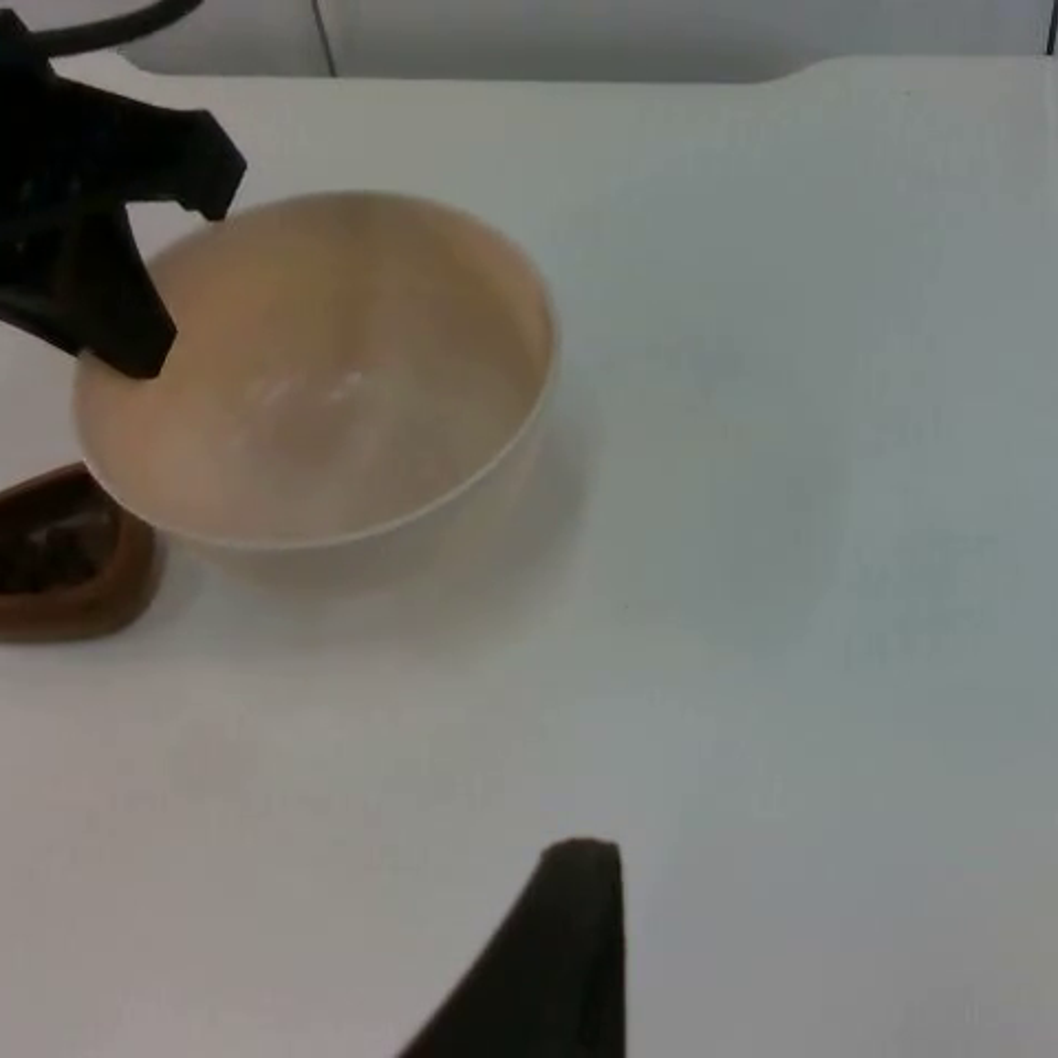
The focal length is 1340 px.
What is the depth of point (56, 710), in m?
0.478
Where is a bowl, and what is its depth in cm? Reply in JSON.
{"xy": [355, 384], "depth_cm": 52.3}
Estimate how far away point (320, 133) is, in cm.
71.0
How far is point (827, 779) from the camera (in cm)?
44.0
